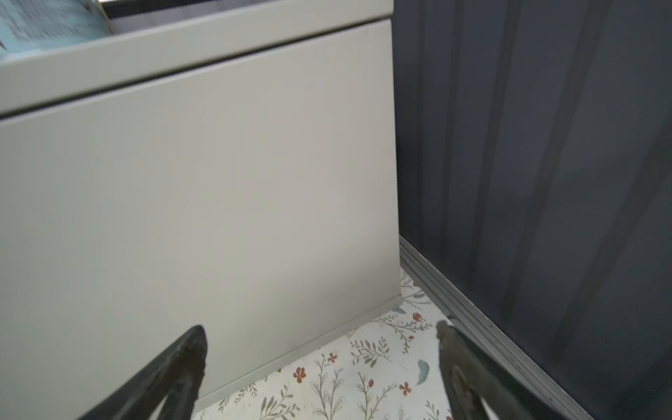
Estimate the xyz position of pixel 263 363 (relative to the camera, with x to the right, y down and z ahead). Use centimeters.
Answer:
(-7.6, 19.0, 30.1)

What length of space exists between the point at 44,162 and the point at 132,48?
85mm

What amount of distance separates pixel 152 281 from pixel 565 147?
36.1 centimetres

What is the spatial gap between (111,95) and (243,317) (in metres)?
0.21

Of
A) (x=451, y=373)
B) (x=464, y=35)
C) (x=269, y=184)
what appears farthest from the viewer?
(x=464, y=35)

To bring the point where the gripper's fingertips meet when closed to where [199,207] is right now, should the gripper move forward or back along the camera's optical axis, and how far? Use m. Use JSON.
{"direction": "forward", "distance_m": 0.093}

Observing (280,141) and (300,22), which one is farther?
(280,141)

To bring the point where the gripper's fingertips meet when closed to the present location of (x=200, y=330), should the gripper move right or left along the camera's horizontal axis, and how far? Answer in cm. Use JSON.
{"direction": "left", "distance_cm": 4.6}

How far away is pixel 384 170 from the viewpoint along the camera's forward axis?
23.4 cm

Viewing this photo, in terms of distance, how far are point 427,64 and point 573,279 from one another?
0.27 m

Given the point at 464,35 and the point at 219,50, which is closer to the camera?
the point at 219,50

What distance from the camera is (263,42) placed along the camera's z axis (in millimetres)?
155

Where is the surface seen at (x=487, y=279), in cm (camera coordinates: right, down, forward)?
(22.4, 9.6, 32.1)

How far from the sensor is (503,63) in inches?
8.46

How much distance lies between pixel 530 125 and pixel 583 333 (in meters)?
0.20

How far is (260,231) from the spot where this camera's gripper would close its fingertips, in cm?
13.8

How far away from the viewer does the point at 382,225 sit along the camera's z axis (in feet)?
0.88

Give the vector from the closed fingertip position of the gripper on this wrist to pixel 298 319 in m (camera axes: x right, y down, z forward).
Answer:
(-0.029, 0.081, 0.194)

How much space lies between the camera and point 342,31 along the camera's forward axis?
0.558 feet

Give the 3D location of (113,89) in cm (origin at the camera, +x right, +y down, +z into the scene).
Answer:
(-12.5, -6.4, 14.0)

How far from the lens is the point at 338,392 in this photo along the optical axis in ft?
0.92

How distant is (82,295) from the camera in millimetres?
187

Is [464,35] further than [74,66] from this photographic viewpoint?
Yes

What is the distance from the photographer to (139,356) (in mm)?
231

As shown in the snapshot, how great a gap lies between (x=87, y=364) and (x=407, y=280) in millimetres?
388

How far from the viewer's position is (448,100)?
287 millimetres

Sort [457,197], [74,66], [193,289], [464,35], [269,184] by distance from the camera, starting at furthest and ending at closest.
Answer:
[457,197] → [464,35] → [193,289] → [269,184] → [74,66]
